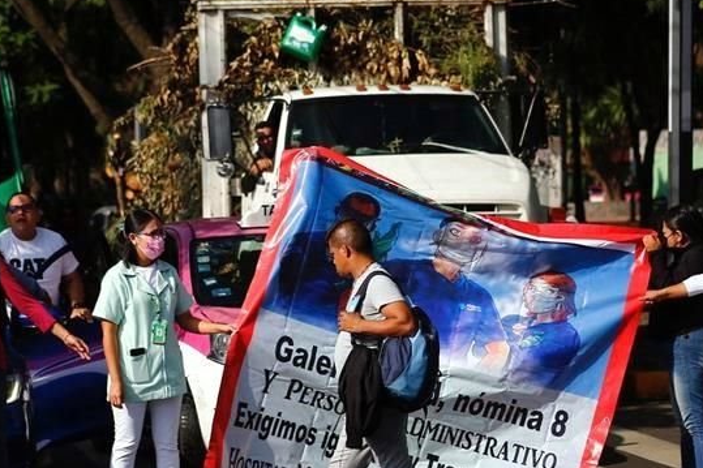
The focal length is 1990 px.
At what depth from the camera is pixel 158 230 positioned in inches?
393

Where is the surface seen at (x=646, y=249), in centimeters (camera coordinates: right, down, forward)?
(156, 8, 1056)

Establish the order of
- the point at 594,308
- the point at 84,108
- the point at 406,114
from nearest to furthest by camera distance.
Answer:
the point at 594,308, the point at 406,114, the point at 84,108

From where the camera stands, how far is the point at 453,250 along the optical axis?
10.2 m

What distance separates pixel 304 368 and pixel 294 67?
7878 mm

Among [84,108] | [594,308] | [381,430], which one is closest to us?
[381,430]

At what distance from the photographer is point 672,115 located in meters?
17.7

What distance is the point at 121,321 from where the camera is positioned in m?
9.90

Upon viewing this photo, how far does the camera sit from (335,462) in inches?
349

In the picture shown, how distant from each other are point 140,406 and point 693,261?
3.19 metres

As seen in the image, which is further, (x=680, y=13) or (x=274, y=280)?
(x=680, y=13)

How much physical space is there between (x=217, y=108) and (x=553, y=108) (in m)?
4.29

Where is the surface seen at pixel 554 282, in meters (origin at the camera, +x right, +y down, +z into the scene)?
(1.06, 0.25, 10.35)

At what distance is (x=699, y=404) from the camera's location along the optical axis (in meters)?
10.9

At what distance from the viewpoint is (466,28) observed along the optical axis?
1760 cm

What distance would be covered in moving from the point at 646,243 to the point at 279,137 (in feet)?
19.7

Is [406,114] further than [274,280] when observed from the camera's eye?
Yes

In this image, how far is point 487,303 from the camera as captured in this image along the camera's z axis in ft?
33.5

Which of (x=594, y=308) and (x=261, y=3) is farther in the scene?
(x=261, y=3)

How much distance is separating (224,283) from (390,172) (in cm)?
335

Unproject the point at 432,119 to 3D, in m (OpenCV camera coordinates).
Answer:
(0.66, -0.94, 16.27)

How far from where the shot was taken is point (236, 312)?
1181 cm

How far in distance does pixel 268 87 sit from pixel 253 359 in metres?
7.84
